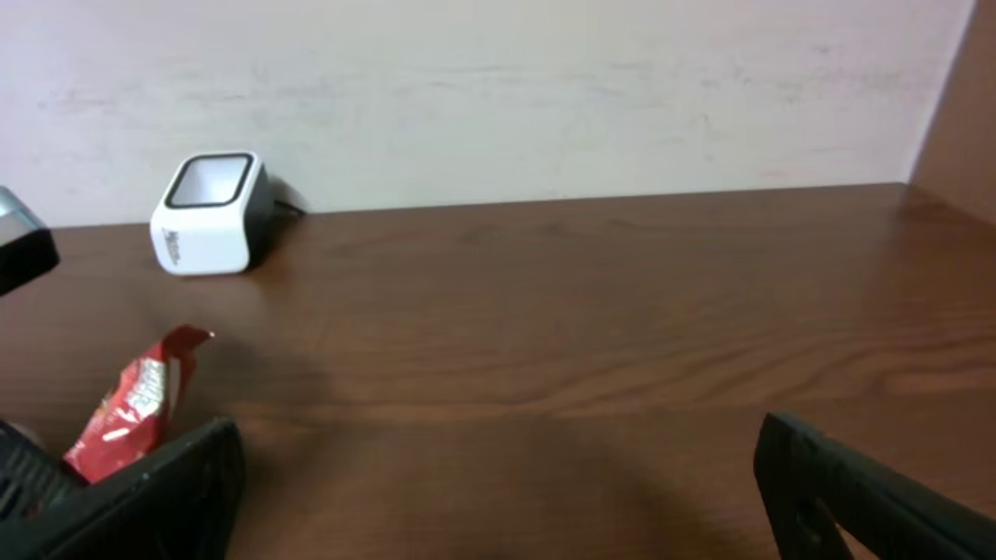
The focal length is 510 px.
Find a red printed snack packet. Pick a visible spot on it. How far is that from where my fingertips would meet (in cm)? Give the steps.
Where the fingertips would meet: at (492, 463), depth ≈ 9.5 cm
Red printed snack packet: at (129, 420), depth ≈ 18.1 cm
Forward = object depth - fingertip depth = 18.1 - 9.5 = 8.6 cm
Right of the fingertips ≈ -13.1 cm
Down from the fingertips ≈ 1.7 cm
Total distance = √(forward² + right² + down²) = √(8.6² + (-13.1)² + 1.7²) = 15.8 cm
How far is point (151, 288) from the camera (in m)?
0.466
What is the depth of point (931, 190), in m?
0.574
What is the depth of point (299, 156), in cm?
55.5
